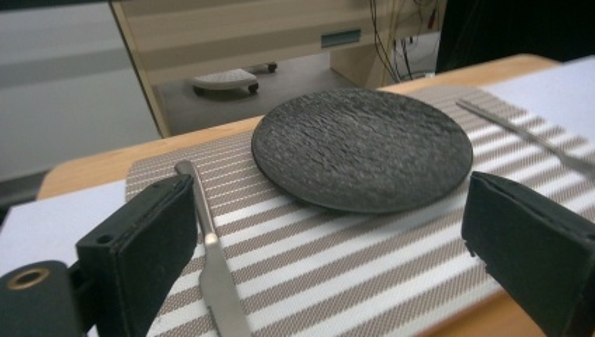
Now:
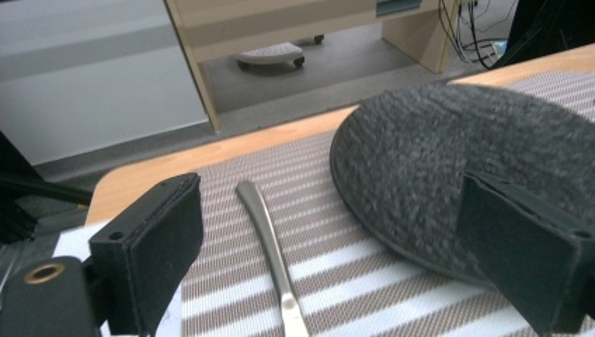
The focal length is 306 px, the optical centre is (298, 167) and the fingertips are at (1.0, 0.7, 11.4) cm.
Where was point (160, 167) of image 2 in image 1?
[109, 160]
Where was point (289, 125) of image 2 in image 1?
[227, 125]
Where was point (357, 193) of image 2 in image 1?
[270, 161]
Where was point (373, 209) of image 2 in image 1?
[282, 171]
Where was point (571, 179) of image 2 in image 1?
[428, 152]
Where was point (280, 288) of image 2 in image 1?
[205, 231]
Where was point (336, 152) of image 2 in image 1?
[257, 135]
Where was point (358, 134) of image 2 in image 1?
[277, 122]
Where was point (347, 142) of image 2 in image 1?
[267, 128]
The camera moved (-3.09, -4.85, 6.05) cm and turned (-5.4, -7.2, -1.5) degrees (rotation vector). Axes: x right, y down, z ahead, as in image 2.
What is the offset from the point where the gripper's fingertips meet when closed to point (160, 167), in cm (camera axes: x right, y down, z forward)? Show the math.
Match in image 1: (109, 160)
Lens distortion: small
Corrected for the turn = (109, 160) rotated by (5.4, 7.2, 1.5) degrees = (158, 128)
Parallax in y = 128 - 167 = -39 px
Pixels from centre = 128 - 167 = -39 px
Depth = (focal length × move down - pixels from centre × move ahead) / parallax = (306 × (-4.85) - (-39) × 6.05) / (-39) = (-1484.1 - (-235.95)) / (-39) = -1248.15 / (-39) = 32.0 cm
Right of the camera = (x - centre x) × depth / focal length = (160 - 298) × 32.0 / 306 = -14.4 cm
Down from the camera = (y - centre y) × depth / focal length = (167 - 167) × 32.0 / 306 = 0.0 cm
From the fingertips = (right, down, depth) - fingertips = (-14.4, 0.0, 32.0) - (1.0, 0.7, 11.4) = (-15.4, -0.7, 20.6) cm
Between the fingers? no
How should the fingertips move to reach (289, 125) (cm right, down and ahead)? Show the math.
Match in image 1: (227, 125)
Lens distortion: small
Corrected for the turn = (227, 125) rotated by (5.4, 7.2, 1.5) degrees = (267, 95)
Parallax in y = 95 - 125 = -30 px
Pixels from centre = 95 - 167 = -72 px
Depth = (focal length × move down - pixels from centre × move ahead) / parallax = (306 × (-4.85) - (-72) × 6.05) / (-30) = (-1484.1 - (-435.6)) / (-30) = -1048.5 / (-30) = 35.0 cm
Right of the camera = (x - centre x) × depth / focal length = (289 - 298) × 35.0 / 306 = -1.0 cm
Down from the camera = (y - centre y) × depth / focal length = (125 - 167) × 35.0 / 306 = -4.8 cm
From the fingertips = (right, down, depth) - fingertips = (-1.0, -4.8, 35.0) - (1.0, 0.7, 11.4) = (-2.0, -5.5, 23.6) cm
Between the fingers? no
